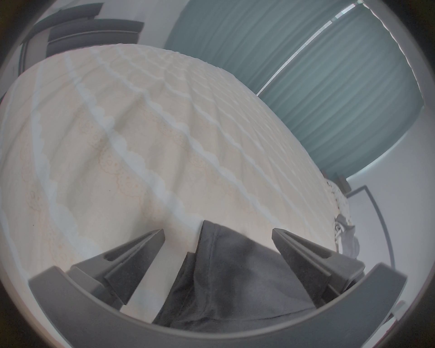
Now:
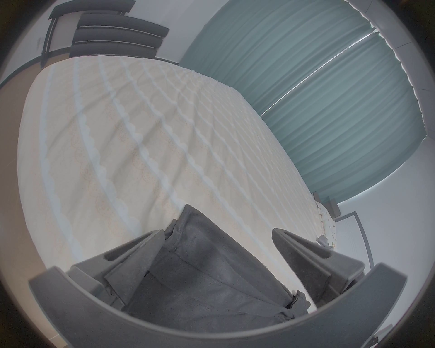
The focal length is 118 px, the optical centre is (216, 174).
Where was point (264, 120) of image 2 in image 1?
[262, 98]
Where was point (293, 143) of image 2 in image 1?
[295, 120]
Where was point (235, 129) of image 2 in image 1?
[239, 107]
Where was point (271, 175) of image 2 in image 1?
[288, 156]
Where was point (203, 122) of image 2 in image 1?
[202, 98]
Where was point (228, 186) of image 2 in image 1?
[253, 176]
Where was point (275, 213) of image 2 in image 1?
[303, 200]
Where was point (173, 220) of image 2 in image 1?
[189, 254]
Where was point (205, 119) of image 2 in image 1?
[203, 95]
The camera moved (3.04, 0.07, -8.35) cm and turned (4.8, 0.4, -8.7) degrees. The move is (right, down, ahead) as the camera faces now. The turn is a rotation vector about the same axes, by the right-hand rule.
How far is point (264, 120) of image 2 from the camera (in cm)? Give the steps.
Match in image 1: (262, 98)
Lens distortion: too large to triangulate
Estimated depth ≈ 135.6 cm
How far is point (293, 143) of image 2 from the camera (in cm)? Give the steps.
Match in image 1: (295, 120)
Lens distortion: too large to triangulate
Estimated depth ≈ 130.6 cm
